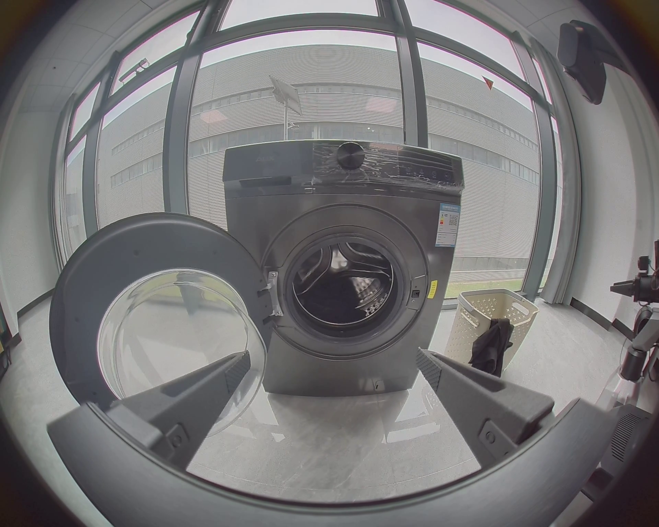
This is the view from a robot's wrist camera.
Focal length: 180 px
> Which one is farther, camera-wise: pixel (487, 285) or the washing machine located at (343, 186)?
pixel (487, 285)
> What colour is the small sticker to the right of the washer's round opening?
Yellow
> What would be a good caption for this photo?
A front-loading washing machine stands with its door open in a bright room with tall windows.
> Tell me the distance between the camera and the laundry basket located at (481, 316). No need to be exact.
21 in
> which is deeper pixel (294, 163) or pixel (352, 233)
pixel (352, 233)
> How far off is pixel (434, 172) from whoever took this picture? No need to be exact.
14 in
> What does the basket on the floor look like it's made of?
It looks like it's made of moulded plastic with holes in it.
